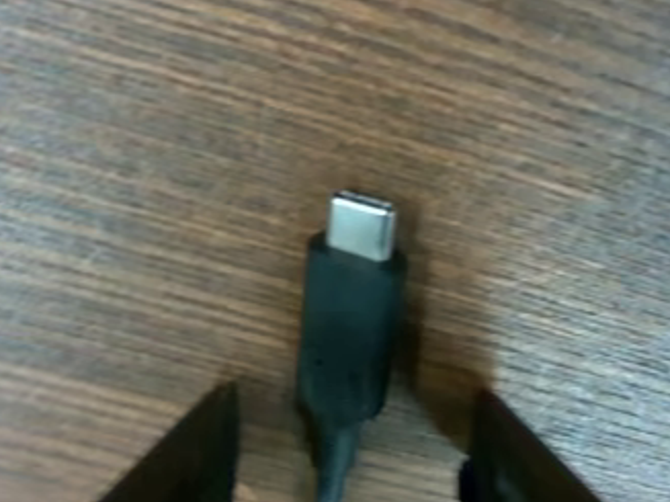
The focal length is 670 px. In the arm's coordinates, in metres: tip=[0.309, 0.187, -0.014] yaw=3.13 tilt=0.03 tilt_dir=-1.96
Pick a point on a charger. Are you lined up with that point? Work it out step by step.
Charger: pixel (353, 332)
Where the gripper would land: (351, 422)
Offset right in the image ≈ 0.001 m
Offset up in the image ≈ 0.020 m
Image right, in the arm's axes = (cos(yaw), sin(yaw)) = (cos(3.13), sin(3.13)) = (-1.000, 0.012)
Image up, in the arm's axes = (-sin(yaw), cos(yaw)) = (-0.012, -1.000)
Move = offset right × image right + offset up × image up = 0.001 × (-1.000, 0.012) + 0.020 × (-0.012, -1.000) = (-0.001, -0.020) m
Goal = tip + move = (0.309, 0.187) + (-0.001, -0.020) = (0.308, 0.167) m
Length of the move = √((-0.001)² + (-0.020)²) = 0.02002 m
Lined up (within 0.02 m)? 0.02002 ≥ 0.02, so no
